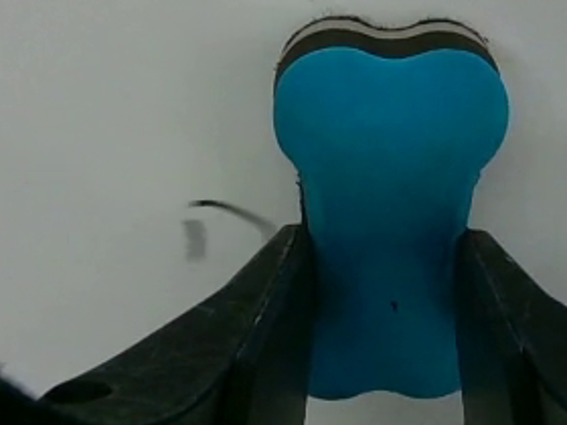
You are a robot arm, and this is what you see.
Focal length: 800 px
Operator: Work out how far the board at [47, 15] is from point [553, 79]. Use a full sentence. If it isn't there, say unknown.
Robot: The board at [47, 15] and point [553, 79] sit about 3.6 inches from each other.
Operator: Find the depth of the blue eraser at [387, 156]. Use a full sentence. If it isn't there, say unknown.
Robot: The distance between the lens and the blue eraser at [387, 156] is 5.2 inches.
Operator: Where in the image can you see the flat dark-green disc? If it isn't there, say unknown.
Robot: unknown
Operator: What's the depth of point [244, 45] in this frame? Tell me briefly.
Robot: Point [244, 45] has a depth from the camera of 5.6 inches.
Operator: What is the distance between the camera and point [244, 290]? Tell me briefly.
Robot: The camera's distance to point [244, 290] comes out to 4.4 inches.
